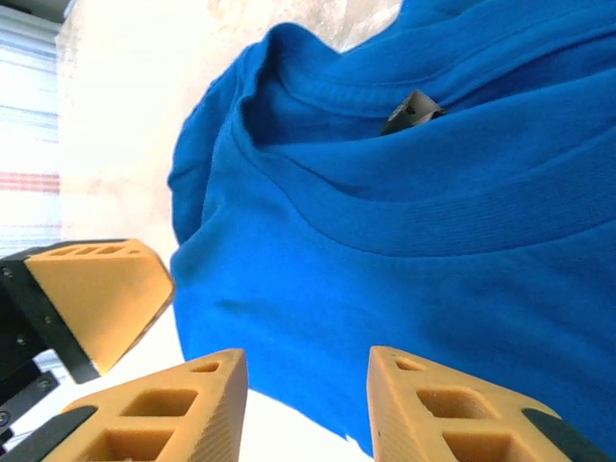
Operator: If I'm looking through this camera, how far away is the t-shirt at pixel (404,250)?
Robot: 0.111 metres
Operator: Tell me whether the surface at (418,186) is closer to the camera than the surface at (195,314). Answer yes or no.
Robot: yes
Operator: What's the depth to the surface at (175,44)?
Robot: 0.304 metres
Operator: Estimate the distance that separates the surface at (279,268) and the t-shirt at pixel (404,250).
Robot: 0.057 metres
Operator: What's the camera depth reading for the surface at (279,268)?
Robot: 0.151 metres
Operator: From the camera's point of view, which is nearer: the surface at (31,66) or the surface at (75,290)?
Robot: the surface at (75,290)
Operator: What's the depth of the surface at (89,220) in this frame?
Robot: 0.483 metres
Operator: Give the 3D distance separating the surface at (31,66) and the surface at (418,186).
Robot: 0.751 metres
